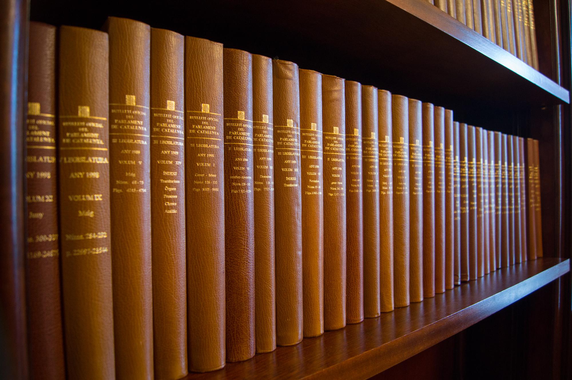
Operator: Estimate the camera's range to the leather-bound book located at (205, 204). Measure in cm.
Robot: 41.8 cm.
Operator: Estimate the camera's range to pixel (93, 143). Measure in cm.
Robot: 36.3 cm.
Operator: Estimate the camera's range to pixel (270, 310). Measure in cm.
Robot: 46.5 cm.
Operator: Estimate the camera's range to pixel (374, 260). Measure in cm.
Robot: 56.7 cm.
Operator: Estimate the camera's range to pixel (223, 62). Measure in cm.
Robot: 44.3 cm.
